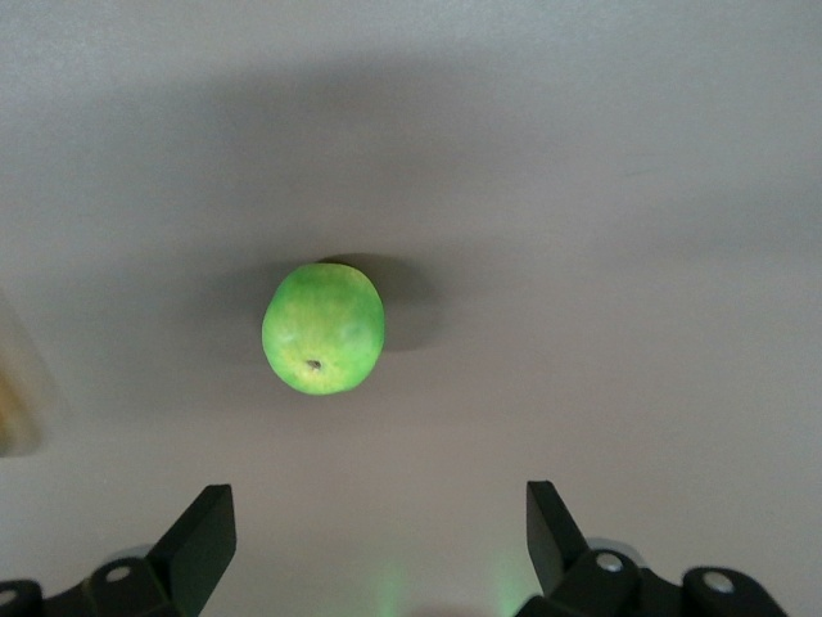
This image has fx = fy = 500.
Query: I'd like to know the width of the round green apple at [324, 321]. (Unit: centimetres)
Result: 7.3 centimetres
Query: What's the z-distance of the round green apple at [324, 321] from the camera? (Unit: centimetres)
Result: 28.9 centimetres
